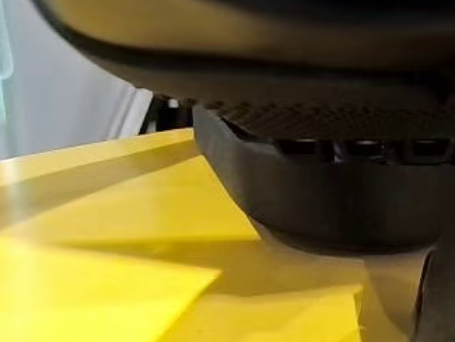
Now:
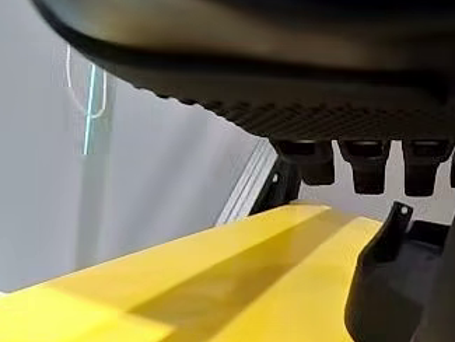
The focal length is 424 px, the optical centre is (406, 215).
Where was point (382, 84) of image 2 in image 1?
on the gripper
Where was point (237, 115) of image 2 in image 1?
on the gripper
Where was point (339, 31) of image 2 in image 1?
on the gripper
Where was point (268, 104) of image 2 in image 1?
on the gripper
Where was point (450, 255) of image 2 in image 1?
on the gripper
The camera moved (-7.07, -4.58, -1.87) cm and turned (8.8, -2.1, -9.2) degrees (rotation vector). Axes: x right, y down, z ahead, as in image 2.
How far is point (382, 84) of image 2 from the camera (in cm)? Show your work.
Same point in image 1: it moves with the camera, so can't triangulate
Depth ≈ 5.8 cm
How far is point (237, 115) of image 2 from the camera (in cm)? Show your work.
Same point in image 1: it moves with the camera, so can't triangulate
Depth ≈ 7.5 cm
